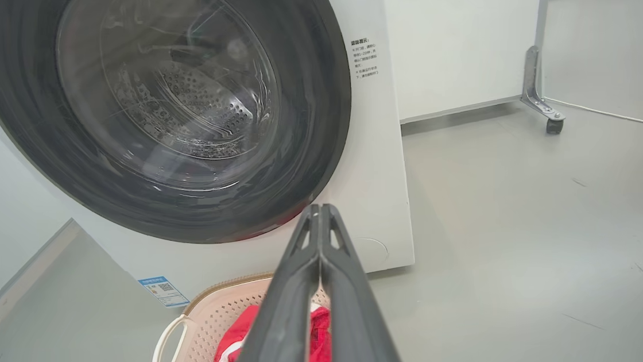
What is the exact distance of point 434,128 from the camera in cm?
124.0

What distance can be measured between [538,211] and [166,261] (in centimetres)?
87.7

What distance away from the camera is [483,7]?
0.912 m

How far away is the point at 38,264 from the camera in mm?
1054

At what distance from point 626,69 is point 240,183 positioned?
1668mm

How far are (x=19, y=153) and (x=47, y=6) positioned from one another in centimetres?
24.7

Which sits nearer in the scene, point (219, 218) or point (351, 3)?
point (351, 3)

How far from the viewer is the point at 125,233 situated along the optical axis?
538 mm

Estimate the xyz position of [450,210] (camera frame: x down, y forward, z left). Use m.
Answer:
(0.082, 0.775, -0.362)

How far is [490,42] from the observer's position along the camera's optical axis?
0.965 meters

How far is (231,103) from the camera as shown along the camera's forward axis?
0.474 metres

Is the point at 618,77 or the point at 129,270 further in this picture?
the point at 618,77

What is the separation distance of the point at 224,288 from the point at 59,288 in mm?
867

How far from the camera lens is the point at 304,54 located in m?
0.383

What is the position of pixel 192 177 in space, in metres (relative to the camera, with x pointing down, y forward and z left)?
(-0.005, 0.494, 0.221)

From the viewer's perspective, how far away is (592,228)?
598 mm

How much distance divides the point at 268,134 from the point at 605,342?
0.646m

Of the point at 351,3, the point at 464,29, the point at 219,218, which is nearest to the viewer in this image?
the point at 351,3

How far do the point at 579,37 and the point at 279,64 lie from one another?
6.718 feet

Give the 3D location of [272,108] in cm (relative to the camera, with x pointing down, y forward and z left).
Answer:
(-10.9, 44.7, 7.4)

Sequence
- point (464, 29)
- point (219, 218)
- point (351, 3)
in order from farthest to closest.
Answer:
1. point (464, 29)
2. point (219, 218)
3. point (351, 3)

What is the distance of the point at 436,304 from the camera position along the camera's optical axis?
0.551 m

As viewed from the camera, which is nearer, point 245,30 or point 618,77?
point 245,30
